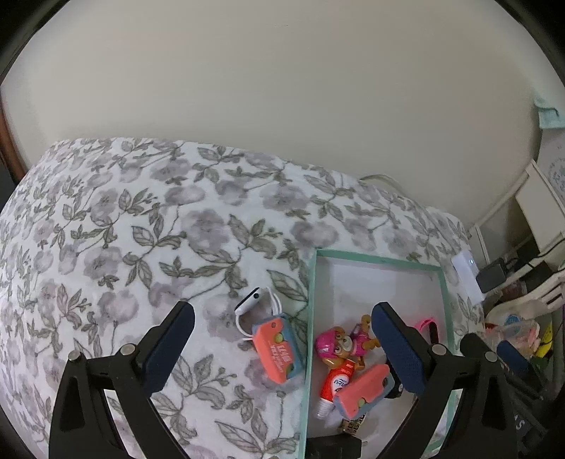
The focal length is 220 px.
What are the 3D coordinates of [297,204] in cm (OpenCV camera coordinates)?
(2.5, -6.0, 34.1)

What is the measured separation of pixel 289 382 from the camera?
20.6 centimetres

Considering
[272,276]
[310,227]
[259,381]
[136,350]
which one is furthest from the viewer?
[310,227]

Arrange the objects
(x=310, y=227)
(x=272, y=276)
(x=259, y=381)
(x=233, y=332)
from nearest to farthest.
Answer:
(x=259, y=381) < (x=233, y=332) < (x=272, y=276) < (x=310, y=227)

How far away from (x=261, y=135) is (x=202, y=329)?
0.358m

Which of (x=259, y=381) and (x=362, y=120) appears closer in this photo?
(x=259, y=381)

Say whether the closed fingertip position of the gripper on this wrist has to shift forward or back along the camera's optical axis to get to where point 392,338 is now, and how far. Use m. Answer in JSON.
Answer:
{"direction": "back", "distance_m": 0.047}

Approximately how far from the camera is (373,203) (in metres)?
0.374

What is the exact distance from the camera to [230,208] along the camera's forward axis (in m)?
0.314

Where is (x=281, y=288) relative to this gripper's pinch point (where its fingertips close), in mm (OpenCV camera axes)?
(1, 22, 135)

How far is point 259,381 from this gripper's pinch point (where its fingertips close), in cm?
14.0

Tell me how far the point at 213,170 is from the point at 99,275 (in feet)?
0.839

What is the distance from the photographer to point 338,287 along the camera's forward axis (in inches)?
10.82

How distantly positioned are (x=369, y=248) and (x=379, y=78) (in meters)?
0.292

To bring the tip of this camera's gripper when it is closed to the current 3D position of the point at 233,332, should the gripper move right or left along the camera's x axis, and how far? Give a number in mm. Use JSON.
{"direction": "left", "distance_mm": 54}

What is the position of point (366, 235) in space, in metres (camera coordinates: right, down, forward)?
(0.136, -0.011, 0.332)

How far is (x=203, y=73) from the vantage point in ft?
0.949

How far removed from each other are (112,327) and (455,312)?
534mm

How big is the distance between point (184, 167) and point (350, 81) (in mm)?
330

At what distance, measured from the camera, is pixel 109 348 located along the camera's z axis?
179 mm

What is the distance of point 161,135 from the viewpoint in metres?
0.397

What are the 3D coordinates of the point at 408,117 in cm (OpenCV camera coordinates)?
(23.4, -23.2, 30.1)

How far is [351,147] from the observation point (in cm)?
38.3

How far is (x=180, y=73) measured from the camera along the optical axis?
0.940 ft

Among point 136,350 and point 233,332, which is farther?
point 233,332

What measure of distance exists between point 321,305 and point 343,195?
0.207m

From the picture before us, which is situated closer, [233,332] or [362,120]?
[233,332]
